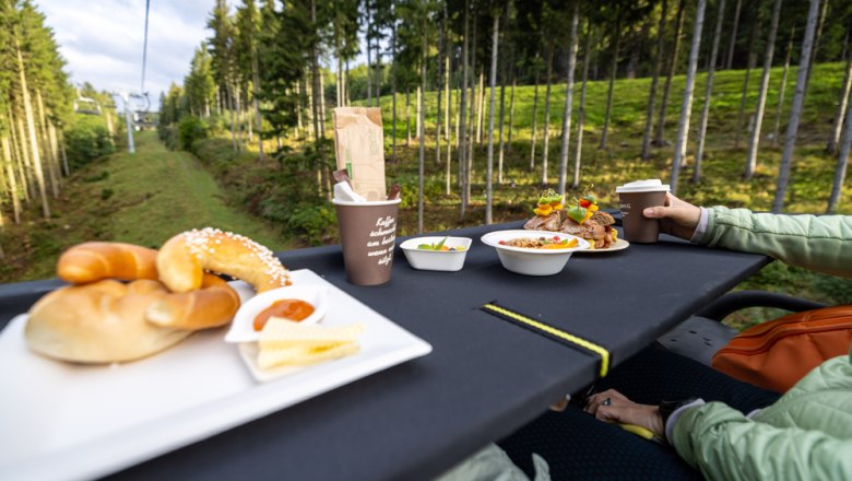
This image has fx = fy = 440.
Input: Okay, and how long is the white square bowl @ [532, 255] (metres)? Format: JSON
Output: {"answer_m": 0.144}
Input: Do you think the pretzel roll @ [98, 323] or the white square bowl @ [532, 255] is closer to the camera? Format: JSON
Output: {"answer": "pretzel roll"}
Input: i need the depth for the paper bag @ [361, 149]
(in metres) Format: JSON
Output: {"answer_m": 0.553}
